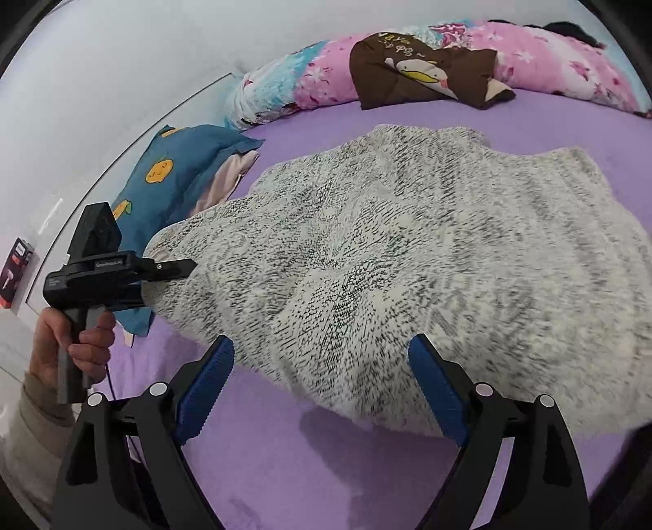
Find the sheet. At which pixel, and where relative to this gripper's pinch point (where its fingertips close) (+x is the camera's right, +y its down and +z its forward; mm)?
(326, 469), offset (5, 104, 8)

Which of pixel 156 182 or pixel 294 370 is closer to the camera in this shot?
pixel 294 370

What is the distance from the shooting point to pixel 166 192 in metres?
0.483

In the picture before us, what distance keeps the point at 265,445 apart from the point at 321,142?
1.914 feet

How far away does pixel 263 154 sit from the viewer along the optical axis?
660mm

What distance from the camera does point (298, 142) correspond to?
60.8 centimetres

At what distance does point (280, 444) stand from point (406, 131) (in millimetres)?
355

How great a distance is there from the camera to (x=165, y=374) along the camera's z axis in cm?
27.2

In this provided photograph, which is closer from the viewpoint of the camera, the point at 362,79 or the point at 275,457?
the point at 275,457

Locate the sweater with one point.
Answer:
(408, 245)

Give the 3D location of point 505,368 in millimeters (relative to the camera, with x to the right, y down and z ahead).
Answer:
(92, 48, 91)

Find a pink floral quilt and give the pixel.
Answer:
(550, 53)

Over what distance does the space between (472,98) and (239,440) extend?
0.733 meters

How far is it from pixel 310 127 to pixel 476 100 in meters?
0.472

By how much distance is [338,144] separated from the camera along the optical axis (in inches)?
19.28

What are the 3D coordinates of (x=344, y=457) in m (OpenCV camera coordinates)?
(0.018, 0.130, 0.140)

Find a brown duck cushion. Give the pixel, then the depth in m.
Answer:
[424, 73], 0.456 m

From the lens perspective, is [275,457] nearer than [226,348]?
No

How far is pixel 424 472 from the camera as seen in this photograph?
0.112 metres

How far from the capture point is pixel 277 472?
0.480 feet

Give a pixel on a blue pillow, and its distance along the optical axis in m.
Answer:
[171, 184], 0.490 m

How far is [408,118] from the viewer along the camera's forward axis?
46.4 cm
